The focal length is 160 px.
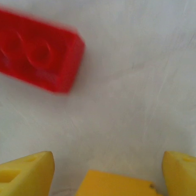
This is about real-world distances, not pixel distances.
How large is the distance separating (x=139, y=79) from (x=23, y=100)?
0.244 feet

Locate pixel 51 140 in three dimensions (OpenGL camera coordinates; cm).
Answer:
(-2.9, -2.7, -10.4)

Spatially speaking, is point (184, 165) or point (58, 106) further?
point (58, 106)

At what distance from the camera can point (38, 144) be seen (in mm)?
106

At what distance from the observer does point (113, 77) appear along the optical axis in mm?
98

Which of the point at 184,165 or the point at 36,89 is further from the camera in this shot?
the point at 36,89

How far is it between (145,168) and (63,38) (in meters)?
0.085

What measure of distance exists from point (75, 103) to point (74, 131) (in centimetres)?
1.7

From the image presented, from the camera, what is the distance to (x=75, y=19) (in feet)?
0.337

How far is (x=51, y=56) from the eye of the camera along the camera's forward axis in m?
0.083

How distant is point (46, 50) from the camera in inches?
3.41

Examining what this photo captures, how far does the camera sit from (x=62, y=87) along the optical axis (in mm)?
88

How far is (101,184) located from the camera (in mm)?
86

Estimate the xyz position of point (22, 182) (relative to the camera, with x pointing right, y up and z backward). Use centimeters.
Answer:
(-2.8, -3.2, -6.2)

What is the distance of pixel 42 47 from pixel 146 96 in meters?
0.063

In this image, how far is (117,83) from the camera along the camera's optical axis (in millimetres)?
98
